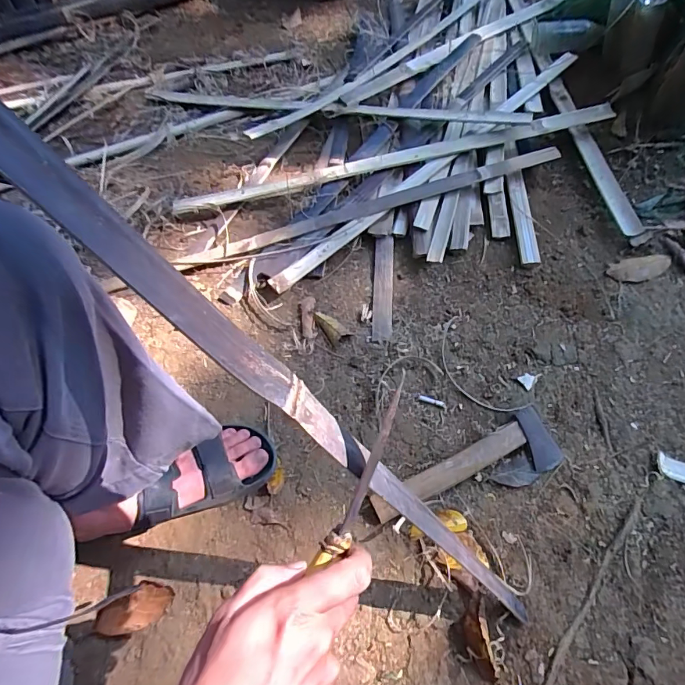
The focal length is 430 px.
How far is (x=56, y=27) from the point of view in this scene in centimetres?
131.6

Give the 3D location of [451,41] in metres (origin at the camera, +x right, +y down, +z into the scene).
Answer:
(0.273, -0.736, 1.061)

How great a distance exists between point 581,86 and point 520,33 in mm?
216

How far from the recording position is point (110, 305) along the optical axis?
1.088 ft

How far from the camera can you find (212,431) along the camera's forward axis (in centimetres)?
49.9

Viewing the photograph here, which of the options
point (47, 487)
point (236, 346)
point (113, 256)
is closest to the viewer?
point (113, 256)

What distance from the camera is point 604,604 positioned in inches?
19.32

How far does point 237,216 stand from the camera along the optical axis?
0.879 metres

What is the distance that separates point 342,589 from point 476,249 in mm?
671

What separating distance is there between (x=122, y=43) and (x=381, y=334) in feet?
3.877

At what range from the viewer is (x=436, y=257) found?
0.750 metres

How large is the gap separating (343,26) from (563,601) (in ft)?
4.633

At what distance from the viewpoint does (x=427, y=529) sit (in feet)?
1.172

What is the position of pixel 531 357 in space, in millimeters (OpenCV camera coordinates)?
(311, 26, 671)

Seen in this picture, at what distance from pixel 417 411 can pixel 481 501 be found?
0.520 feet

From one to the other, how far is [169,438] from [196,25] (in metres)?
1.373

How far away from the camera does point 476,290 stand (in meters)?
0.749

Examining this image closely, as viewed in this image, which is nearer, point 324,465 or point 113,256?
point 113,256

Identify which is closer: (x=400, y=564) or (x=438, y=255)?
(x=400, y=564)

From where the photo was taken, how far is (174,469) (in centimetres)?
56.6

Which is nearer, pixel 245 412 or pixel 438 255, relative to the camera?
pixel 245 412

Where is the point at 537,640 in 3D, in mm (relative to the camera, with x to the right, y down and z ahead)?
(235, 359, 482)

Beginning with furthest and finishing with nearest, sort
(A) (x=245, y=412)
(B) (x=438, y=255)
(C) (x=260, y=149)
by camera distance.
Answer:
(C) (x=260, y=149), (B) (x=438, y=255), (A) (x=245, y=412)
